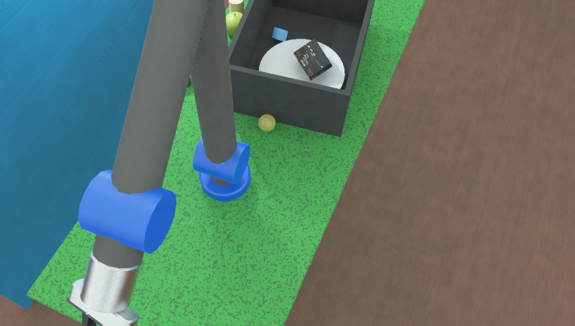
- the cylinder at pixel column 279, row 34 depth: 1.38 m
- distant one of the ball at pixel column 266, row 122, the spot at column 106, row 213: the ball at pixel column 266, row 122
- estimated 3D distance, the cylinder at pixel column 279, row 34 to the box at pixel column 312, row 59: 0.13 m
- the spot at column 287, row 201 distance from lens: 1.18 m
- estimated depth of the box at pixel column 312, row 59: 1.32 m
- the spot at column 127, row 231 depth estimate: 0.66 m
- the spot at column 334, row 191 ↔ the ball at pixel column 266, row 122 distance: 0.24 m
